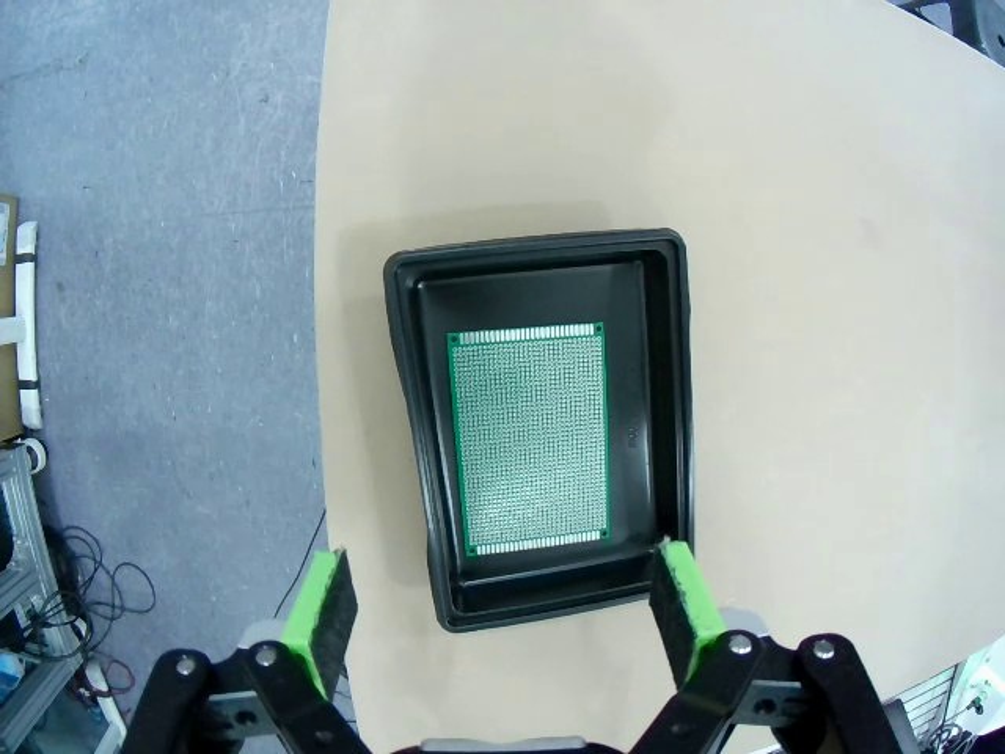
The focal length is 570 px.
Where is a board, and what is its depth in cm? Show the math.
Pixel: (528, 440)
Edge pixels: (525, 329), (539, 547)
Span in the image = sqrt((539 - 525)^2 + (547 - 329)^2) = 218 px
True span ≈ 11.8 cm
Depth = focal length * true span / span in the image = 570 * 11.8 / 218 = 30.9 cm
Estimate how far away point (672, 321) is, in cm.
25.6
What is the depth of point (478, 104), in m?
0.26
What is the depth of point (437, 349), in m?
0.27
